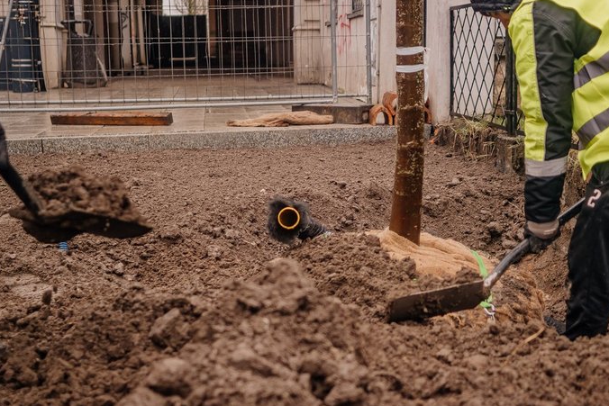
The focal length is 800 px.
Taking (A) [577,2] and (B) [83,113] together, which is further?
(B) [83,113]

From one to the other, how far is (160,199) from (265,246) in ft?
3.44

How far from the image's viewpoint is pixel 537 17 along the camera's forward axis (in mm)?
2924

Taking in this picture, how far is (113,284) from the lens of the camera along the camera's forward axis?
13.6 feet

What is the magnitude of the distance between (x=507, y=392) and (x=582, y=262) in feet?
3.28

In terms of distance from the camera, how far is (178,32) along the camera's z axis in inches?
1034

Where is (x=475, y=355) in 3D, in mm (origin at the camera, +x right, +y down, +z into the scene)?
(551, 492, 2549)

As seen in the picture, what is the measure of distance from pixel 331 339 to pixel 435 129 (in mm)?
5801

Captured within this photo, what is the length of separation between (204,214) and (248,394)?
127 inches

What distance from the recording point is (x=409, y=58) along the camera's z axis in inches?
157

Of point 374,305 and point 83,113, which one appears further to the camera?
point 83,113

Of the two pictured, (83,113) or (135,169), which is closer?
(135,169)

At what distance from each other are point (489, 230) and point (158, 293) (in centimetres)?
291

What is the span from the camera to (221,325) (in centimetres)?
232

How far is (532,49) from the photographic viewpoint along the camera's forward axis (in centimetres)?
295

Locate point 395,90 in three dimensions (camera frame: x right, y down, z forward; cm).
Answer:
(98, -123, 862)

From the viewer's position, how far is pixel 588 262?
10.0ft

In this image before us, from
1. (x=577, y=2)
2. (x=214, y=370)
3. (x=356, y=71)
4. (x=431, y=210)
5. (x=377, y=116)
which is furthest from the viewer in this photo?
(x=356, y=71)

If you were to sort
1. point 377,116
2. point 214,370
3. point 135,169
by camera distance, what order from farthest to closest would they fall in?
point 377,116, point 135,169, point 214,370

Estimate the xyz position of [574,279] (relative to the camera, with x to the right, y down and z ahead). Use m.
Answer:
(1.08, 0.31, 3.14)

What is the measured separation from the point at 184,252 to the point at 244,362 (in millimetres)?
2679

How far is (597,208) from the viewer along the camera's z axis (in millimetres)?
2985

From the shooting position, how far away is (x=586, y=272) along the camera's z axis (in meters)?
3.08
